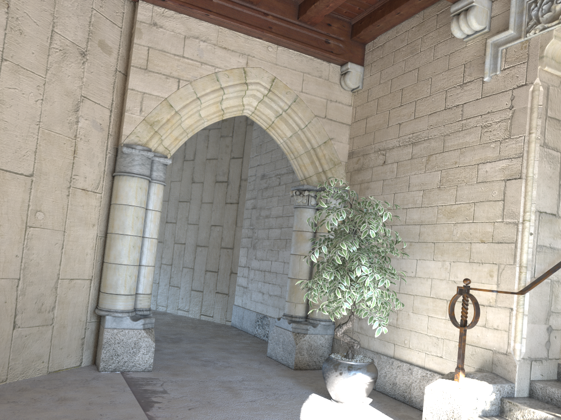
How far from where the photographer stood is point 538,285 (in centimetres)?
298

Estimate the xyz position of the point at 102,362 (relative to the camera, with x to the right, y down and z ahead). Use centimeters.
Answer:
(-134, 99, 367)

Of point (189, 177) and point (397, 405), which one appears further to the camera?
point (189, 177)

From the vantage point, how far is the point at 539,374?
298 cm

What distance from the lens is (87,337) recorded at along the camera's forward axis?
12.5 feet

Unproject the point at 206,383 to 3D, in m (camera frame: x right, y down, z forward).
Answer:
(-0.55, 1.14, 3.65)

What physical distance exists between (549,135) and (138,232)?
2.97 meters

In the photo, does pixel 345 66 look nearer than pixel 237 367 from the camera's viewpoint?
No

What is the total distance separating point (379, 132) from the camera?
14.3ft

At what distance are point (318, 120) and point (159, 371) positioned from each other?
267 cm

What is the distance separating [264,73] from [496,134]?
2.10 metres

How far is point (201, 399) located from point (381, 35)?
11.6 feet

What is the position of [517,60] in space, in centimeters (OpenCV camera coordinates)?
(154, -112, 315)

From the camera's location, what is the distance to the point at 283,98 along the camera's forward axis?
14.6 ft

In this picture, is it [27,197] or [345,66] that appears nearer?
[27,197]

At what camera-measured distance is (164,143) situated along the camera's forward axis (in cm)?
412

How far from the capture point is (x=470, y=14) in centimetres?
331

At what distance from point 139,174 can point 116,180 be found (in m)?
0.18

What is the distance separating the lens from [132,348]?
12.4ft

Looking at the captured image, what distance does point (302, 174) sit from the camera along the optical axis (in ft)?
15.6

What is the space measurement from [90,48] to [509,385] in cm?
366

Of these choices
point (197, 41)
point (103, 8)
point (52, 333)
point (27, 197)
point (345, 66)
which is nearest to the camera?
point (27, 197)

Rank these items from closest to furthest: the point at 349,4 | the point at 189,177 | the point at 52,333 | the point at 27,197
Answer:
the point at 27,197 < the point at 52,333 < the point at 349,4 < the point at 189,177
